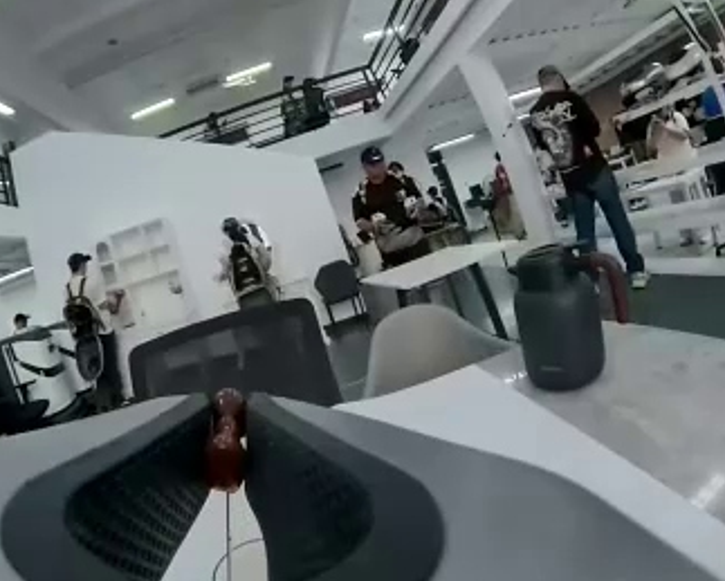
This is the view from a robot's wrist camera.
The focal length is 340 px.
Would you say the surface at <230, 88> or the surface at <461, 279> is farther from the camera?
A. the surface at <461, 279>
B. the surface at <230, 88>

B. the surface at <230, 88>

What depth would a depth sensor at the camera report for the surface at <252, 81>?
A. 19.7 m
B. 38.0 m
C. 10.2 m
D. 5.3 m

D. 5.3 m

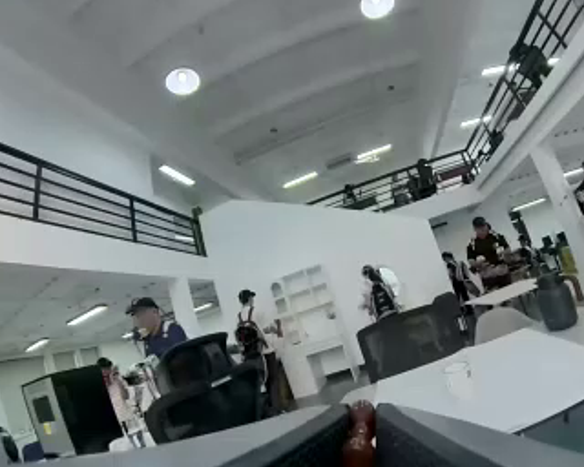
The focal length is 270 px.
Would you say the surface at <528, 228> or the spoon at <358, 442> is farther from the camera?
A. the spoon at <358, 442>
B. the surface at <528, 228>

B. the surface at <528, 228>

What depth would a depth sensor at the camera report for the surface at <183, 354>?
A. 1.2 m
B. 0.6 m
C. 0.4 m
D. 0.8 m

D. 0.8 m

